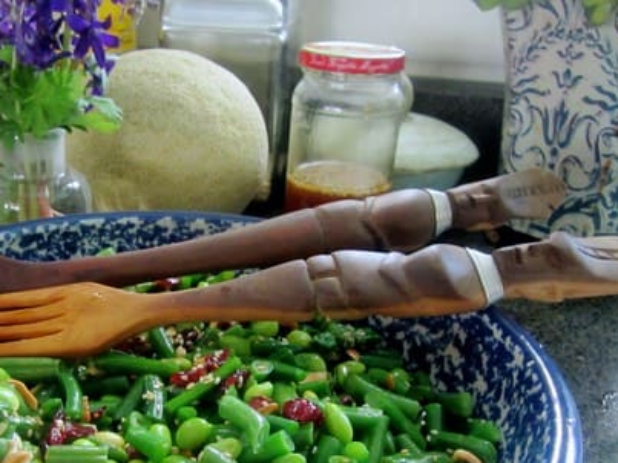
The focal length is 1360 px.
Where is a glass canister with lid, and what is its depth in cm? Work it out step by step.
Position in the image: (345, 121)
Endpoints: (318, 204), (367, 43)
Apparent span = sqrt((367 - 318)^2 + (204 - 43)^2) = 168 px
True span: about 9.9 cm
Depth = focal length * true span / apparent span = 1360 * 9.9 / 168 = 80.1 cm
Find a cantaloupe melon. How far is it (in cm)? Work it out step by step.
Position in the image: (175, 138)
Endpoints: (68, 143), (267, 134)
Apparent span = sqrt((267 - 68)^2 + (143 - 134)^2) = 199 px
True span: about 11.6 cm
Depth = focal length * true span / apparent span = 1360 * 11.6 / 199 = 79.3 cm
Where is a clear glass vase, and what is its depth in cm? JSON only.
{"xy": [31, 183], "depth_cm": 74.3}
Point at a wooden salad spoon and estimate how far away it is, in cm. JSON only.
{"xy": [224, 249], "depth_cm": 63.2}
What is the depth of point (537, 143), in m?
0.772
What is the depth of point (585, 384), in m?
0.672
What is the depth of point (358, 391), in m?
0.611
